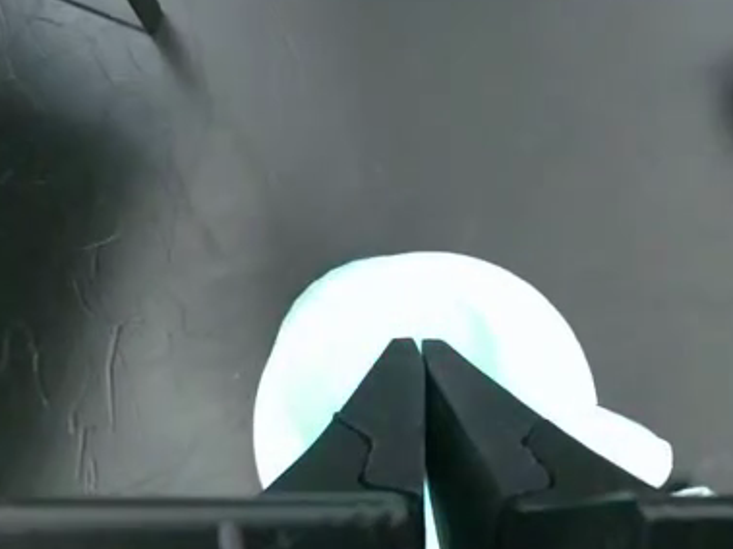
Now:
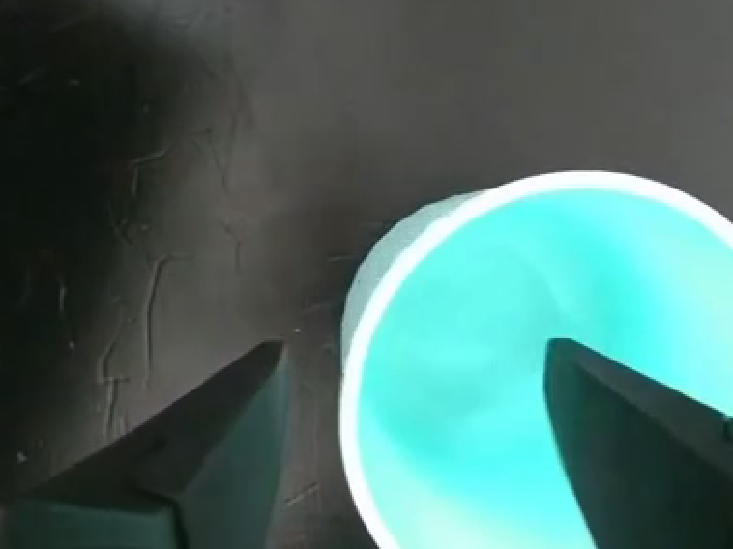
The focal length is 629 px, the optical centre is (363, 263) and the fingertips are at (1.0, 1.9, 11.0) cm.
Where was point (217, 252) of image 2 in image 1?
[166, 315]
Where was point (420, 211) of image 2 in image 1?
[329, 274]
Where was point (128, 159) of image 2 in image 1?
[88, 243]
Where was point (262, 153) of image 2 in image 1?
[200, 231]
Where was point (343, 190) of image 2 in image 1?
[270, 258]
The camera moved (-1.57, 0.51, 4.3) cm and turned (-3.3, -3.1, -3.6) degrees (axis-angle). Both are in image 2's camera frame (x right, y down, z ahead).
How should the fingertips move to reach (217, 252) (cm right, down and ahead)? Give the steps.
In image 1: (166, 315)
Lens distortion: small
Without the rotation = (166, 315) rotated by (3.3, 3.1, 3.6) degrees = (202, 267)
Shift in x = 202 - 217 = -15 px
Pixels from centre = 202 - 363 = -161 px
Depth = (focal length * move right - pixels from centre * move ahead) / shift = (629 * (-1.57) - (-161) * 4.3) / (-15) = (-987.53 - (-692.3)) / (-15) = -295.23 / (-15) = 19.7 cm
Right of the camera = (x - centre x) * depth / focal length = (217 - 363) * 19.7 / 629 = -4.6 cm
Down from the camera = (y - centre y) * depth / focal length = (252 - 263) * 19.7 / 629 = -0.3 cm
Offset = (right, down, depth) - fingertips = (-4.6, -0.3, 19.7) - (1.0, 1.9, 11.0) = (-5.6, -2.2, 8.7) cm
Would the fingertips close on that exact spot? no
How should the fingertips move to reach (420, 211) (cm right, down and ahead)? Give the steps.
In image 1: (329, 274)
Lens distortion: small
Without the rotation = (329, 274) rotated by (3.3, 3.1, 3.6) degrees = (364, 237)
Shift in x = 364 - 420 = -56 px
Pixels from centre = 364 - 363 = 1 px
Depth = (focal length * move right - pixels from centre * move ahead) / shift = (629 * (-1.57) - 1 * 4.3) / (-56) = (-987.53 - 4.3) / (-56) = -991.83 / (-56) = 17.7 cm
Right of the camera = (x - centre x) * depth / focal length = (420 - 363) * 17.7 / 629 = 1.6 cm
Down from the camera = (y - centre y) * depth / focal length = (211 - 263) * 17.7 / 629 = -1.5 cm
Offset = (right, down, depth) - fingertips = (1.6, -1.5, 17.7) - (1.0, 1.9, 11.0) = (0.6, -3.4, 6.7) cm
Would the fingertips close on that exact spot? no
